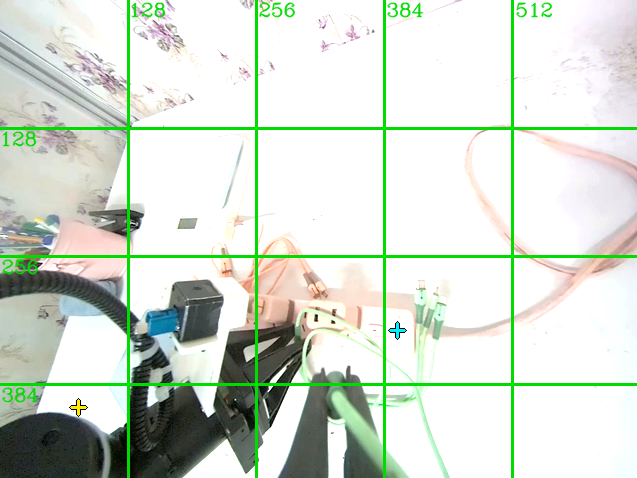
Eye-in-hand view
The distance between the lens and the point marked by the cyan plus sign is 0.27 m.
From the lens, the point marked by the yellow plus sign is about 0.50 m away.
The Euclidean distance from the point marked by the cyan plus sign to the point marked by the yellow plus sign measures 0.59 m.
